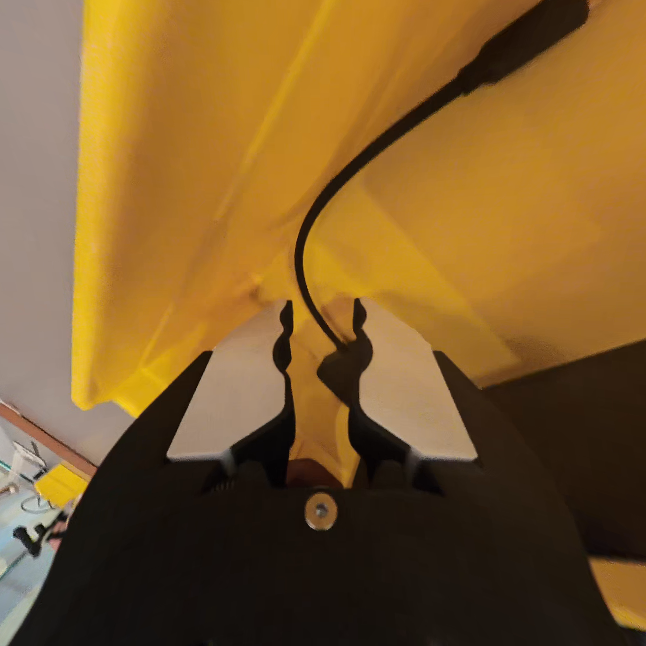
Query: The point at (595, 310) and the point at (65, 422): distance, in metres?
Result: about 1.11 metres
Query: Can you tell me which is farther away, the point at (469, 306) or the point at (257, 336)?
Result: the point at (469, 306)
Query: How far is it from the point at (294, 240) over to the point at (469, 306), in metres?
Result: about 0.09 metres
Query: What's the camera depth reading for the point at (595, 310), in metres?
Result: about 0.11 metres
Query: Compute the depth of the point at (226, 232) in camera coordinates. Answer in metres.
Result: about 0.08 metres
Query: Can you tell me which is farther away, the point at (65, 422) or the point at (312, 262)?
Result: the point at (65, 422)
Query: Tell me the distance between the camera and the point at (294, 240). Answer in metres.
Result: about 0.15 metres
